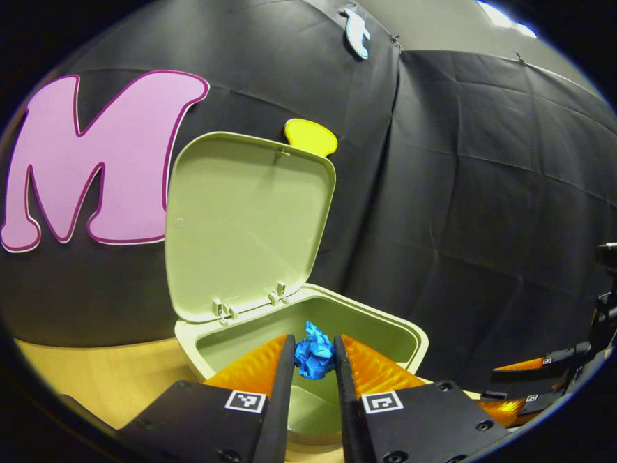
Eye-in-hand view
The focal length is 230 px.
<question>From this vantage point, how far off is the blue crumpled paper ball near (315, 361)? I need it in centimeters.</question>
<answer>11.0 centimeters.</answer>
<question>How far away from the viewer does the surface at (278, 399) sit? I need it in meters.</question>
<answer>Its depth is about 0.060 meters.</answer>
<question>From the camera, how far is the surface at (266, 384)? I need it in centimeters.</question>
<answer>The surface at (266, 384) sits about 7.0 centimeters away.</answer>
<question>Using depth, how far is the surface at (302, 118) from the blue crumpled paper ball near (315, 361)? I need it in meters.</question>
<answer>Close to 0.463 meters.</answer>
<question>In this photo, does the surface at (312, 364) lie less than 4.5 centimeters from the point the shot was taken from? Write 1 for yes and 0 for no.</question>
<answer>0</answer>
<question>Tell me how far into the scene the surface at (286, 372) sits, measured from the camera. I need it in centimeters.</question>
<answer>I'd say 8.2 centimeters.</answer>
